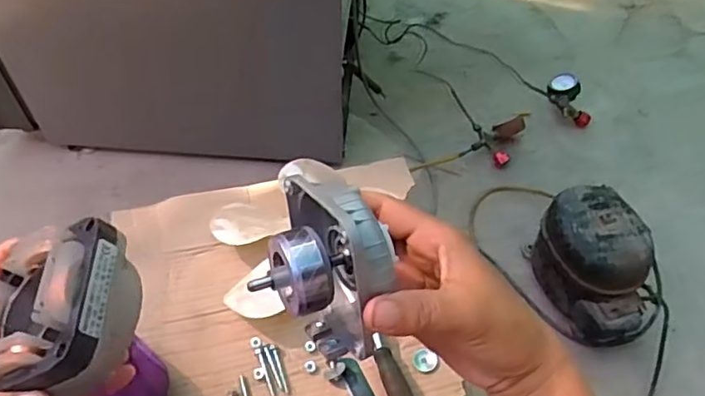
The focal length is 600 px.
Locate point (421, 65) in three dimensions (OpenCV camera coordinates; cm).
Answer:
(15.4, -29.3, 134.2)

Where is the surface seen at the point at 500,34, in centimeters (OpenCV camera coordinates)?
(35.1, -38.7, 143.7)

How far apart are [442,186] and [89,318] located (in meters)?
0.954

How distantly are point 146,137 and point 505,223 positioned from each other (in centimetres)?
72.6

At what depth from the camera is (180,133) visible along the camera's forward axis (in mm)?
1217

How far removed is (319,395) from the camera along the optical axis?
49.3cm

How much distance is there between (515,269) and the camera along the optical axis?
41.88 inches

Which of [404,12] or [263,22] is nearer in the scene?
[263,22]

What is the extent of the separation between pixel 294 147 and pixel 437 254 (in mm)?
867

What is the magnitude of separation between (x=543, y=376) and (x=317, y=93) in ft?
2.873

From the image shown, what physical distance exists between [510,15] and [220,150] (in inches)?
29.55

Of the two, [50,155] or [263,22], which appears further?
[50,155]

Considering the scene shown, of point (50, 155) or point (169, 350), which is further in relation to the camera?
point (50, 155)

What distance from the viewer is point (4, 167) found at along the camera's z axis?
121.7 cm

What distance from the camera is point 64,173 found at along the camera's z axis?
1194 mm

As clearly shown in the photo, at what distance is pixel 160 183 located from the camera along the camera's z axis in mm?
1175

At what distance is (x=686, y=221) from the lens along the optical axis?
1.125 m

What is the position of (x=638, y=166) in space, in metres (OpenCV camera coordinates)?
(0.589, -0.064, 1.231)

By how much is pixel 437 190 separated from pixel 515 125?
0.221 metres

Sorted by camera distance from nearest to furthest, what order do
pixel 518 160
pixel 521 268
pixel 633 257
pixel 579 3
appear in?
pixel 633 257 < pixel 521 268 < pixel 518 160 < pixel 579 3

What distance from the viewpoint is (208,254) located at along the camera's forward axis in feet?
1.878

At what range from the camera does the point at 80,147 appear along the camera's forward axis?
124.5 cm

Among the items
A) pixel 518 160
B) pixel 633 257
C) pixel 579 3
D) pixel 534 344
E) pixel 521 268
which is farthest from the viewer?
pixel 579 3
